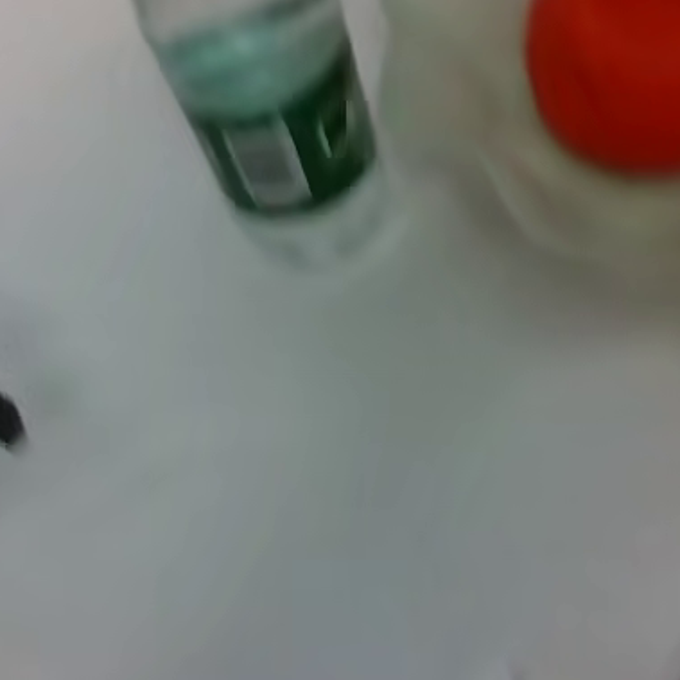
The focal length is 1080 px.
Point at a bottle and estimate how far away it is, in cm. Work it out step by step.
Location: (273, 112)
Endpoints: (195, 134), (363, 90)
Size in the image = sqrt((363 - 195)^2 + (134 - 90)^2) = 174 px
Actual size ≈ 5.5 cm
Depth = focal length * actual size / size in the image = 1080 * 5.5 / 174 = 34.1 cm
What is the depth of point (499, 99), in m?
0.37
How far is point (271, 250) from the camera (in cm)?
38.8
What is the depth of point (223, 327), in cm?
37.7
